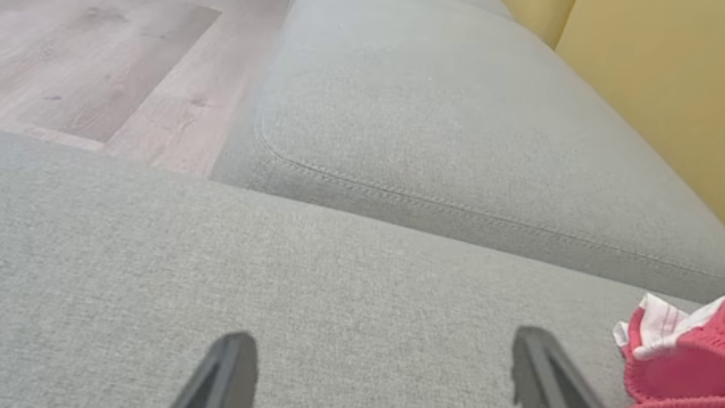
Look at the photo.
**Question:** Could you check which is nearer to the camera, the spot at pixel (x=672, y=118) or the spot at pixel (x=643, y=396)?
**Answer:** Should be the spot at pixel (x=643, y=396).

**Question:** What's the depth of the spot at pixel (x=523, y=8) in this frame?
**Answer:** 1884 millimetres from the camera.

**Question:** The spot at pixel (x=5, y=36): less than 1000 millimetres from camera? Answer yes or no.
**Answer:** No.

